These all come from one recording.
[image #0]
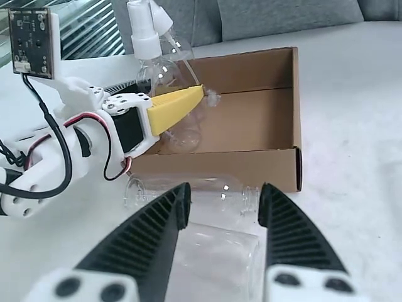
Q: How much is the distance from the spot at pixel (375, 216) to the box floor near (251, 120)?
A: 18.6 centimeters
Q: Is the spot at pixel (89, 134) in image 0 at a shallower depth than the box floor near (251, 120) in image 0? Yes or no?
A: yes
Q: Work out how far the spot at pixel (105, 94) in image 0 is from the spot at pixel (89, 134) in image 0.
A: 3.8 centimeters
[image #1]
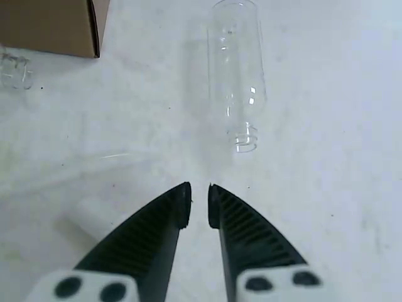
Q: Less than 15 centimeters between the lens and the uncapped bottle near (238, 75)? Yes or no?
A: no
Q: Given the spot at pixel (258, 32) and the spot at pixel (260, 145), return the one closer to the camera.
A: the spot at pixel (260, 145)
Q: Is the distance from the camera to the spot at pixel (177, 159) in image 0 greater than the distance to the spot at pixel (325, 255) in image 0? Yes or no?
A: yes
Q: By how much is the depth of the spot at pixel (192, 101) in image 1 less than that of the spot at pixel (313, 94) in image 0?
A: 12.7 centimeters
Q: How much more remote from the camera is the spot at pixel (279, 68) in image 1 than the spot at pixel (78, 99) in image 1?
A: 6.4 centimeters
